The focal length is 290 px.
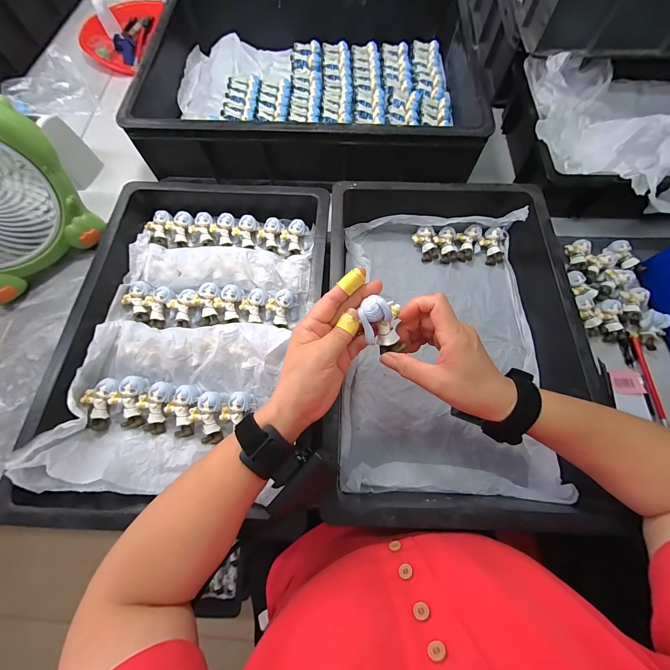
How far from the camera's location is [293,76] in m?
0.587

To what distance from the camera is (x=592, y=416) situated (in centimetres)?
26.1

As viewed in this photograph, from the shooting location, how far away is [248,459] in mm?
232

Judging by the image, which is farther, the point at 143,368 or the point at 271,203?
the point at 271,203

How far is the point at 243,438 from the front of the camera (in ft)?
0.794

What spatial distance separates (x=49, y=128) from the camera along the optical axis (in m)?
0.492

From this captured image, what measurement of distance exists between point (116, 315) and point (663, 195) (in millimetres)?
829

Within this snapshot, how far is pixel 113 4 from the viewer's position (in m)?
0.686

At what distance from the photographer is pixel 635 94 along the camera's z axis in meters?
0.531

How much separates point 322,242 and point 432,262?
0.662ft

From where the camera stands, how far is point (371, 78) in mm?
584

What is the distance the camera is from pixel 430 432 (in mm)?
389

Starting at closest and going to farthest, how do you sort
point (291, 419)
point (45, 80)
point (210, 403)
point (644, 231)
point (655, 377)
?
point (291, 419) → point (210, 403) → point (655, 377) → point (644, 231) → point (45, 80)

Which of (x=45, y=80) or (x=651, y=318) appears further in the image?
(x=45, y=80)

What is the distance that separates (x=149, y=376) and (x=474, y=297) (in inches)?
19.20

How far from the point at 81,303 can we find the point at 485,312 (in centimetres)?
56.0

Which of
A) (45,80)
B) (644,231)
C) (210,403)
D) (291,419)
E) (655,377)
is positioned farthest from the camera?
(45,80)

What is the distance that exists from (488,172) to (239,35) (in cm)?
59.9

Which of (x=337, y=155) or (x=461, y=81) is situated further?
(x=461, y=81)

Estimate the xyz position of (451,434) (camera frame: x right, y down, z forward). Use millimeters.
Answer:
(156, 133, 387)

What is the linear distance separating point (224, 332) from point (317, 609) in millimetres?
297

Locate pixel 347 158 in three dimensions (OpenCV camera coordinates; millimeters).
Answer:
(20, -299, 488)

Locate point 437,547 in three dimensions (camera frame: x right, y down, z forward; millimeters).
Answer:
(90, 187, 255)
